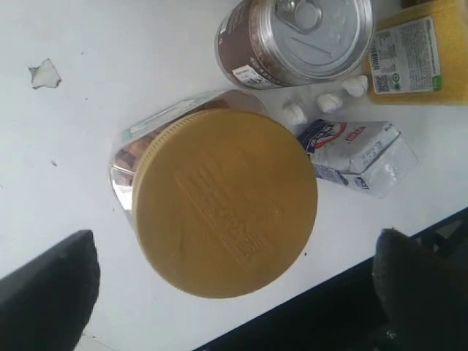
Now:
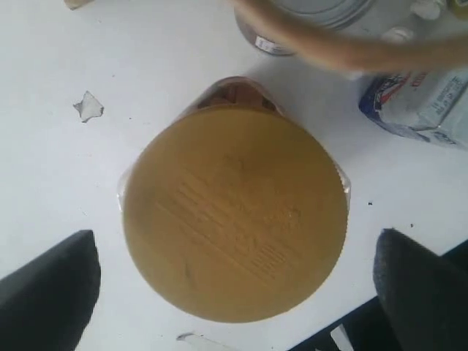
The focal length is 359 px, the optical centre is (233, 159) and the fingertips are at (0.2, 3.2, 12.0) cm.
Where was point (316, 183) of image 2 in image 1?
[301, 191]
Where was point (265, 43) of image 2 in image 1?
[249, 73]
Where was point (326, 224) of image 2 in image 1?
[299, 224]
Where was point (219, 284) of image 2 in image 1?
[204, 260]
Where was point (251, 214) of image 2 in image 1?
[248, 204]
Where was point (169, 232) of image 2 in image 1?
[177, 206]
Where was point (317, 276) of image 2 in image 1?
[282, 266]
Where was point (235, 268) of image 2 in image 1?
[222, 247]
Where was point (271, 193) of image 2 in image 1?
[268, 191]
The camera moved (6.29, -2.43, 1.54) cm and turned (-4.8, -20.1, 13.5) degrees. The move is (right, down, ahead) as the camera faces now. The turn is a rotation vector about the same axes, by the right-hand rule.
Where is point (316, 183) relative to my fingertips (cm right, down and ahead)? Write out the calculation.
In image 1: (301, 191)
Lens distortion: small
Without the rotation = (301, 191) rotated by (4.8, 20.1, -13.5) degrees = (449, 128)
Disparity in x = 449 - 316 = 133 px
Pixels from centre = 449 - 233 = 216 px
Depth = (focal length * move right - pixels from centre * move ahead) / disparity = (359 * 6.29 - 216 * 1.54) / 133 = (2258.11 - 332.64) / 133 = 1925.47 / 133 = 14.5 cm
Right of the camera = (x - centre x) * depth / focal length = (316 - 233) * 14.5 / 359 = 3.4 cm
Down from the camera = (y - centre y) * depth / focal length = (183 - 159) * 14.5 / 359 = 1.0 cm
From the fingertips = (right, down, depth) - fingertips = (3.4, 1.0, 14.5) - (0.2, 3.2, 12.0) = (3.2, -2.2, 2.5) cm
Would closing now pinch that exact spot? no
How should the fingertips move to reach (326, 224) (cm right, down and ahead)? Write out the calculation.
In image 1: (299, 224)
Lens distortion: small
Without the rotation = (299, 224) rotated by (4.8, 20.1, -13.5) degrees = (454, 165)
Disparity in x = 454 - 326 = 128 px
Pixels from centre = 454 - 233 = 221 px
Depth = (focal length * move right - pixels from centre * move ahead) / disparity = (359 * 6.29 - 221 * 1.54) / 128 = (2258.11 - 340.34) / 128 = 1917.77 / 128 = 15.0 cm
Right of the camera = (x - centre x) * depth / focal length = (326 - 233) * 15.0 / 359 = 3.9 cm
Down from the camera = (y - centre y) * depth / focal length = (224 - 159) * 15.0 / 359 = 2.7 cm
From the fingertips = (right, down, depth) - fingertips = (3.9, 2.7, 15.0) - (0.2, 3.2, 12.0) = (3.7, -0.5, 3.0) cm
Would closing now pinch that exact spot? no
